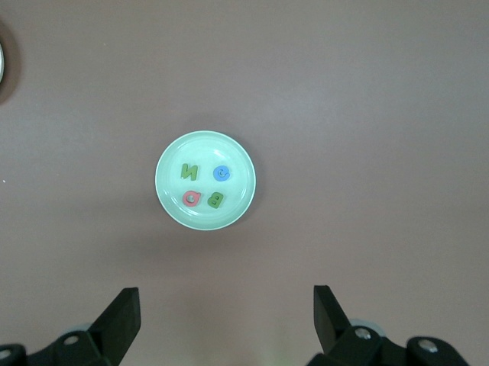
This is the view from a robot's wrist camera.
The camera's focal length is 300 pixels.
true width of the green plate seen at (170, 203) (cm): 20
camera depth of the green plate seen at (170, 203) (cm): 60
